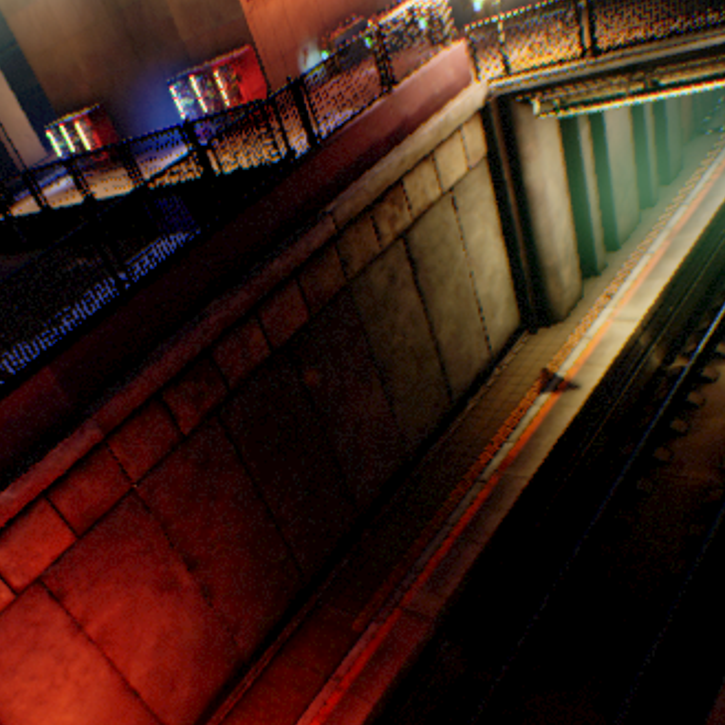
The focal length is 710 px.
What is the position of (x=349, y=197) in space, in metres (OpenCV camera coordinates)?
(-0.35, -2.97, 14.02)

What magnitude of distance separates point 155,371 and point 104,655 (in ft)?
15.2

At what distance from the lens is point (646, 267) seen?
21.1 m

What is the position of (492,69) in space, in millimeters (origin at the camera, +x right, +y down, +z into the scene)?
(2797, -6519, 18304)

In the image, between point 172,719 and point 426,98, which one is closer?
point 172,719

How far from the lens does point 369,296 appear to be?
1496cm

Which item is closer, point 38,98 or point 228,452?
point 228,452

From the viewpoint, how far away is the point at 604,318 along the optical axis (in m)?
19.6

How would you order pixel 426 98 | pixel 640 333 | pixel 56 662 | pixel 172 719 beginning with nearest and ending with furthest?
pixel 56 662 → pixel 172 719 → pixel 426 98 → pixel 640 333

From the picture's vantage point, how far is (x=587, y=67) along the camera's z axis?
52.9 feet

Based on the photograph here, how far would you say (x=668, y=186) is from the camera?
81.7 feet

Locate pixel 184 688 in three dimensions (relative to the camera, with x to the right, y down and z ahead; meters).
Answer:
(-3.17, 5.83, 11.55)

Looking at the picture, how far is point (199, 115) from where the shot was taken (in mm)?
24637

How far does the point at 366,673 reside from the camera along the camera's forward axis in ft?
39.7

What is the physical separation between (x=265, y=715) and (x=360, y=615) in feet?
8.65

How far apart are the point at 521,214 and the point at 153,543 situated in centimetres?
1230

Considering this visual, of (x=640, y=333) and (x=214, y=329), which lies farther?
(x=640, y=333)

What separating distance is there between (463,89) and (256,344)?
27.4ft

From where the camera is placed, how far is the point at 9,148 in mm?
41200

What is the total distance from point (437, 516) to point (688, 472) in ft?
17.5

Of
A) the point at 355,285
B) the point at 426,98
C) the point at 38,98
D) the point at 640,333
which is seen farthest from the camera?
the point at 38,98

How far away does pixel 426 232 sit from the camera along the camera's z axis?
16.3 metres

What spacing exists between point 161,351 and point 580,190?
1341 centimetres
